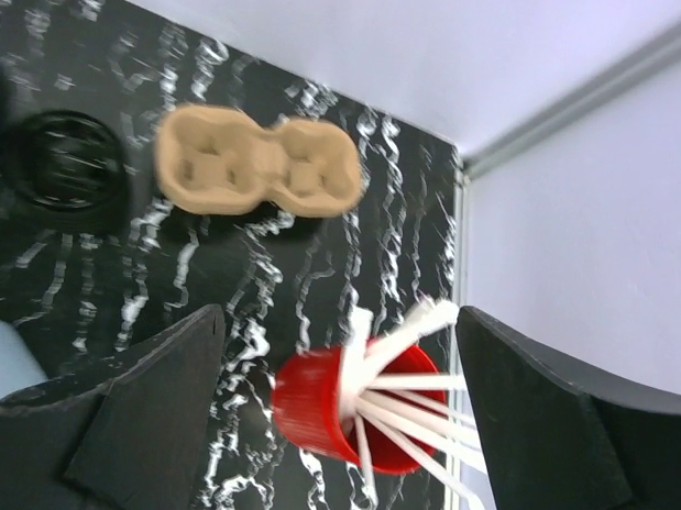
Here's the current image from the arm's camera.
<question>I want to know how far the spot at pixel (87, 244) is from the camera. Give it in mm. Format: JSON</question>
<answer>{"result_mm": 414}</answer>
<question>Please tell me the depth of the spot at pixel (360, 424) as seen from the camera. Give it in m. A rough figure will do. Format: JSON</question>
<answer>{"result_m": 0.38}</answer>
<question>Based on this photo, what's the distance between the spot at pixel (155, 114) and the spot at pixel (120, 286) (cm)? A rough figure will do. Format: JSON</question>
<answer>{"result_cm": 20}</answer>
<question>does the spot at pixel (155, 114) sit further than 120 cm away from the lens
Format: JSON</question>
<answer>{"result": false}</answer>
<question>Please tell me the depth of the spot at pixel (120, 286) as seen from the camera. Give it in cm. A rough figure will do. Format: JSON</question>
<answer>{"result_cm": 42}</answer>
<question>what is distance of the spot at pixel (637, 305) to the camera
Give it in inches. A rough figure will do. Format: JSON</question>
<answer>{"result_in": 17}</answer>
